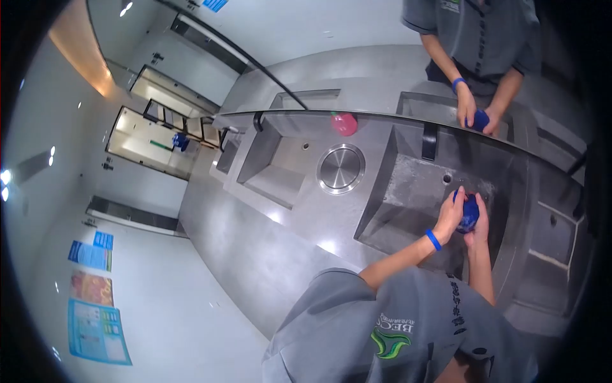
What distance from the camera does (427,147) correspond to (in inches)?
17.62

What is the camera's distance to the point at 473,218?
12.24 inches

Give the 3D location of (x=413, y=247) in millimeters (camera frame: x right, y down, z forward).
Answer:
(227, 119, 342)

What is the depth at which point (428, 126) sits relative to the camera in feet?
1.426

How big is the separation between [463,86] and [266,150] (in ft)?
3.602

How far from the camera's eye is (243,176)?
1.136 meters

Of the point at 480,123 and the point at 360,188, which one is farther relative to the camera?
the point at 360,188

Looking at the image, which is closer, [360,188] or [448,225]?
[448,225]

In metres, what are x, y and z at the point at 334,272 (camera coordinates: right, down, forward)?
(0.056, 0.147, 0.322)

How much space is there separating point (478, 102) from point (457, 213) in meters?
0.440

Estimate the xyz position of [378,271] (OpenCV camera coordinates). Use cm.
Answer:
(15.2, 16.2, 34.5)

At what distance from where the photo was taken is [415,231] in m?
0.627

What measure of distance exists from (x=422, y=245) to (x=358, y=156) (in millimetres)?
421

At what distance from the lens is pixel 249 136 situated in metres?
1.162

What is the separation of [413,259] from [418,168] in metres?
0.518

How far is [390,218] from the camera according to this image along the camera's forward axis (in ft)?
2.298

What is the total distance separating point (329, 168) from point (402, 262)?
0.487 metres

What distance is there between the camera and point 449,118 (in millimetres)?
580

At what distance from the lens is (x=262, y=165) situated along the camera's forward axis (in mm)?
1220

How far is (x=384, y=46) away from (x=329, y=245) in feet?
7.334
